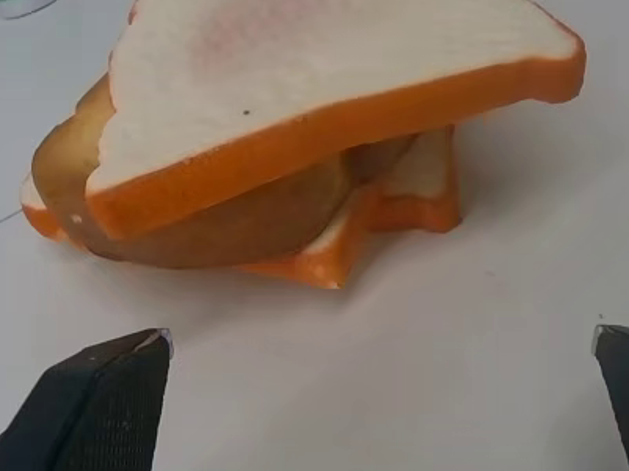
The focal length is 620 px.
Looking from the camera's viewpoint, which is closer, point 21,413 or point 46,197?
point 21,413

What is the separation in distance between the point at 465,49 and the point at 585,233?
0.187ft

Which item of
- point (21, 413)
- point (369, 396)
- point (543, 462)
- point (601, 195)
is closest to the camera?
point (21, 413)

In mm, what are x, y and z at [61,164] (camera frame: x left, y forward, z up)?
(67, 169, 19)

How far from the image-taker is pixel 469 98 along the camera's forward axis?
0.420 ft

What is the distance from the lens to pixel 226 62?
16.0cm

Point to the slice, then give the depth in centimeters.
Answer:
(319,40), 15.3 centimeters

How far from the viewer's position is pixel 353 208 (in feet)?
0.504

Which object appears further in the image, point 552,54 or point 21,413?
point 552,54

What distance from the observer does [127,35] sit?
0.639 feet

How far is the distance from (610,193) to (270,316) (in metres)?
0.095

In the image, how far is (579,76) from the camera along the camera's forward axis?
0.129 meters

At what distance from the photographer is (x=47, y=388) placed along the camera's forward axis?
73mm

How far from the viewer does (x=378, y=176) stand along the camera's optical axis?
0.165m

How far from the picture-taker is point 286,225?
14.5 centimetres

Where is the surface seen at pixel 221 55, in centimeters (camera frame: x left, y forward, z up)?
(2.3, 16.3, 4.6)

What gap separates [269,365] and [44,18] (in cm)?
38.5
